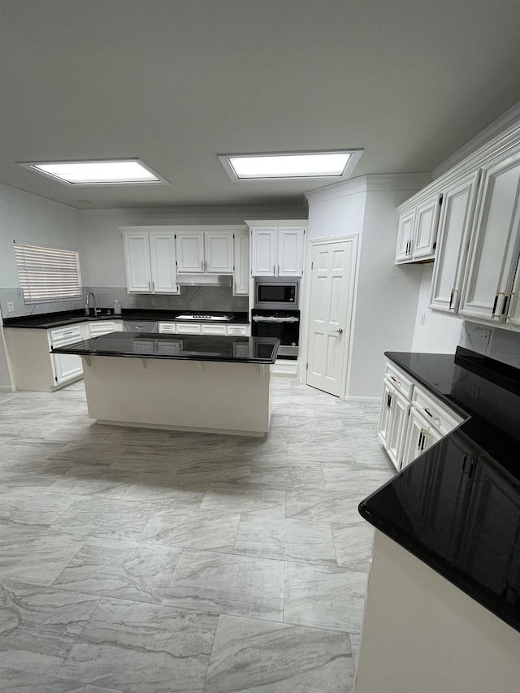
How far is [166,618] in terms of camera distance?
4.33 ft

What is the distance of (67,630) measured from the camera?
1272mm

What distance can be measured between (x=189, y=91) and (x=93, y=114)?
84cm

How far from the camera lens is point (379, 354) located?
3641 millimetres

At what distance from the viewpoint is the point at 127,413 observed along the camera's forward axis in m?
2.97

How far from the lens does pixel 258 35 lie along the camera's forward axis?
4.60 feet

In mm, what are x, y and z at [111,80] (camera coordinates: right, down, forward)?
(-911, -1632, 1745)

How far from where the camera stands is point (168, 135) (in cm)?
237

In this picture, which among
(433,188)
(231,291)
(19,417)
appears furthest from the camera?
(231,291)

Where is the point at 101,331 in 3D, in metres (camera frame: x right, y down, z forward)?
(-2.62, -0.24, 4.69)

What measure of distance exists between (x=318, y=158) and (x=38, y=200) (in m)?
4.17

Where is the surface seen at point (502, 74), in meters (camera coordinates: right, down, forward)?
(1.38, -1.55, 1.62)

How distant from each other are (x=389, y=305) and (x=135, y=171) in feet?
11.2

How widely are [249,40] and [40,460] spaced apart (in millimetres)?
3317

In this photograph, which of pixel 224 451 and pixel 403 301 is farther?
pixel 403 301

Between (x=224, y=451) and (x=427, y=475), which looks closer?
(x=427, y=475)

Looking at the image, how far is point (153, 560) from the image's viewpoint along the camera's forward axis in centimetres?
160

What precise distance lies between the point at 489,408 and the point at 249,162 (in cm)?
300

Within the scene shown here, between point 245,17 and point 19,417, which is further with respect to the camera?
point 19,417

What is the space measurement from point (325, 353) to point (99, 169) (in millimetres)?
3593

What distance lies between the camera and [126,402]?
2.95 metres

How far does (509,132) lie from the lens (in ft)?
5.05

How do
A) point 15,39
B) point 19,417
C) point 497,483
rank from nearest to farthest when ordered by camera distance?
point 497,483
point 15,39
point 19,417
